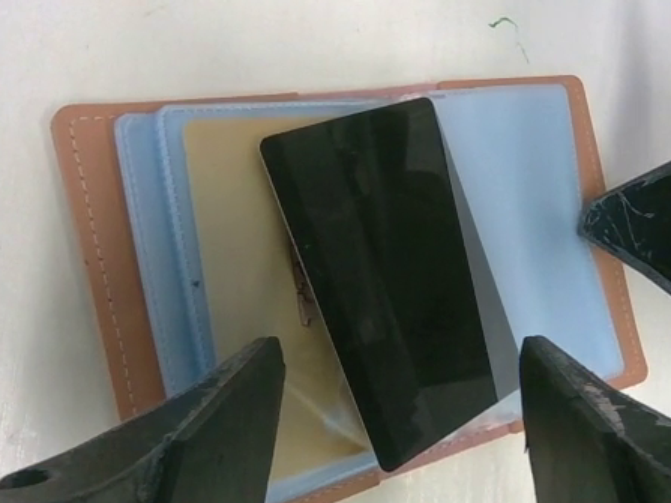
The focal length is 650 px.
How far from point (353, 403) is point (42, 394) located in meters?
0.07

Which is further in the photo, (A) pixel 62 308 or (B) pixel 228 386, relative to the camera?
(A) pixel 62 308

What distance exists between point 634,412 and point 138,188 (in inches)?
4.41

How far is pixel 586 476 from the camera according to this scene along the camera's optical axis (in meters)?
0.09

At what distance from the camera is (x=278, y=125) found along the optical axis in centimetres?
16.7

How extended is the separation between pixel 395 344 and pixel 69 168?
3.40 inches

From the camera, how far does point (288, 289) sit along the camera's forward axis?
16.1 centimetres

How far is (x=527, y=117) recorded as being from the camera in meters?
0.20

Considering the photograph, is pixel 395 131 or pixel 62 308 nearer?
pixel 62 308

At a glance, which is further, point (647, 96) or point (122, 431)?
point (647, 96)

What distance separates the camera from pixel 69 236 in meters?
0.15

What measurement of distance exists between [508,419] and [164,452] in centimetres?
12.5

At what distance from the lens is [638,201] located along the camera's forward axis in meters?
0.18

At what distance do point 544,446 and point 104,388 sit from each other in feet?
0.31

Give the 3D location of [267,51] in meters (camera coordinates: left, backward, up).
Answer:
(0.017, -0.173, 0.052)

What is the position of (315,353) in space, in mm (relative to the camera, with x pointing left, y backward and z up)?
(4, -162, -25)

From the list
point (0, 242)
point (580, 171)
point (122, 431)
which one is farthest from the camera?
point (580, 171)

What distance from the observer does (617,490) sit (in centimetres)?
7.5

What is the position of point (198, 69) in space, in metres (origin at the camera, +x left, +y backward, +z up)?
(0.033, -0.165, 0.044)

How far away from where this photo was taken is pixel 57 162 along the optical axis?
15.1 cm

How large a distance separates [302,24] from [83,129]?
63 mm

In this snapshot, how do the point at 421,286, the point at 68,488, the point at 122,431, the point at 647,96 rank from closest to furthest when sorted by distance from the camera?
1. the point at 68,488
2. the point at 122,431
3. the point at 421,286
4. the point at 647,96

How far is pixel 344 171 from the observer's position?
0.17 metres
